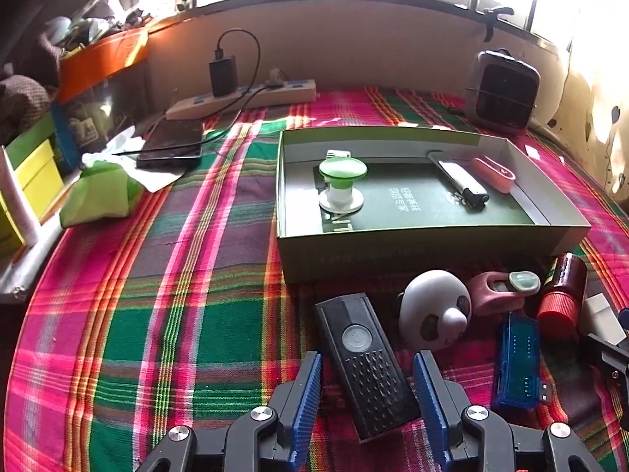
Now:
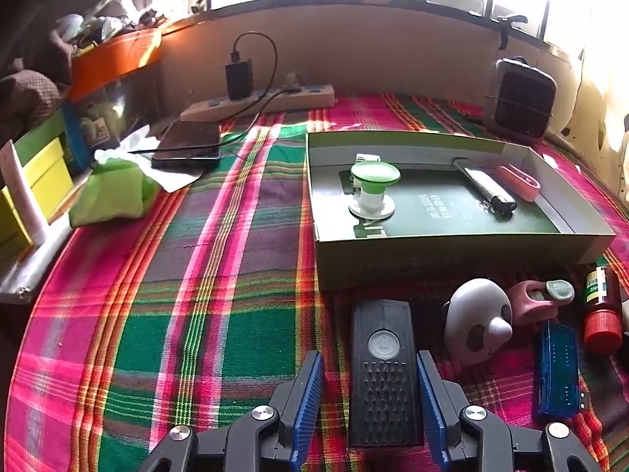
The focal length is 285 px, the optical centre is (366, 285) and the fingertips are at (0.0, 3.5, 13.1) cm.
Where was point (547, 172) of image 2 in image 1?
[524, 164]
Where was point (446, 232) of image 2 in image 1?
[413, 225]
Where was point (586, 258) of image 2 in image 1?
[560, 249]
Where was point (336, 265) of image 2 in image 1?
[300, 259]
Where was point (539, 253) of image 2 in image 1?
[509, 245]
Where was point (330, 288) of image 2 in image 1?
[295, 281]
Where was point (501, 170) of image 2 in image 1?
[476, 162]
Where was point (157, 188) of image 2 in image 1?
[141, 188]
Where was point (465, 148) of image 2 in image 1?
[441, 141]
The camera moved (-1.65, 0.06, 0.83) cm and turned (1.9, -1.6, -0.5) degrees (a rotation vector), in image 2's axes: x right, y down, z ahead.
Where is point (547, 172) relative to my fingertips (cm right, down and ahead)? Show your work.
Same point in image 1: (524, 164)
Lens distortion: too large to triangulate
Depth ≈ 23.9 cm
Right of the camera ≈ 19.1 cm
Down from the camera ≈ -11.9 cm
From the fingertips = (right, down, depth) − fingertips = (19.1, -11.9, 23.9) − (0.0, 3.5, 13.1) = (19.1, -15.4, 10.8) cm
Would the fingertips close on that exact spot? no
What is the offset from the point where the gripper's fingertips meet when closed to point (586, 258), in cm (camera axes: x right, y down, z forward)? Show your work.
Same point in image 1: (560, 249)
Lens distortion: too large to triangulate
Depth ≈ 18.5 cm
Right of the camera ≈ 18.5 cm
Down from the camera ≈ -2.3 cm
From the fingertips = (right, down, depth) − fingertips = (18.5, -2.3, 18.5) − (0.0, 3.5, 13.1) = (18.5, -5.8, 5.4) cm
Would the fingertips close on that exact spot? no
